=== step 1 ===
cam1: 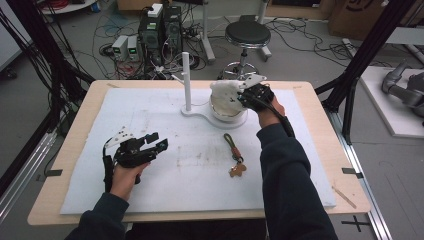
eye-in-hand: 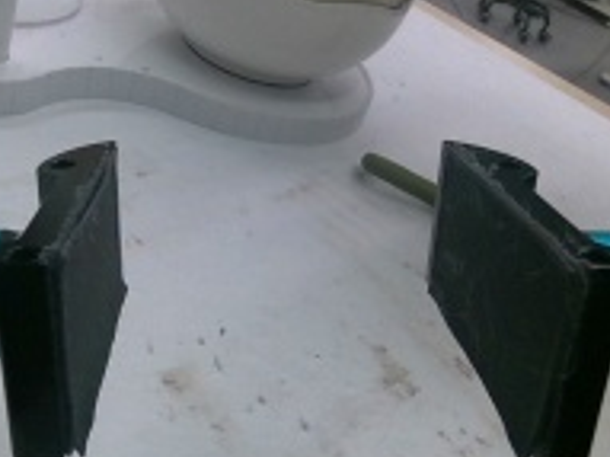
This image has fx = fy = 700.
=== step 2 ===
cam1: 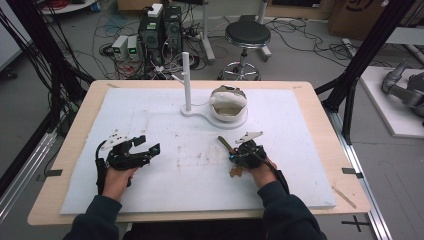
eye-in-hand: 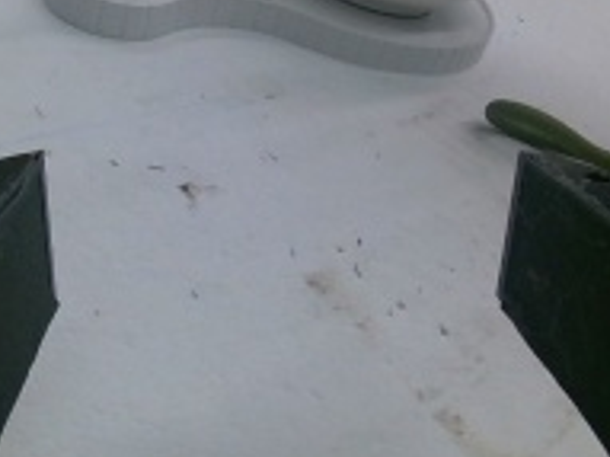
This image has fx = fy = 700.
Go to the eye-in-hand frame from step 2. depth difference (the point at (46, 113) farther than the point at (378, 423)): 2 in
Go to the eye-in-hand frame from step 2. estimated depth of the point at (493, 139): 12 in
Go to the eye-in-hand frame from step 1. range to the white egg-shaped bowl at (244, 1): 12 in
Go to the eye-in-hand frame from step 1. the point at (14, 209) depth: 9 in
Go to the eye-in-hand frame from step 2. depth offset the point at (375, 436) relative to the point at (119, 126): -2 in
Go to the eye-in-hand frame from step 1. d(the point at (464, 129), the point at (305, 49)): 6 in
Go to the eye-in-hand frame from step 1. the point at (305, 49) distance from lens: 12 in
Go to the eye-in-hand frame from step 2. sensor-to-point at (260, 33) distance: 13 in
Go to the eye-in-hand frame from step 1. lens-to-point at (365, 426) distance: 8 in
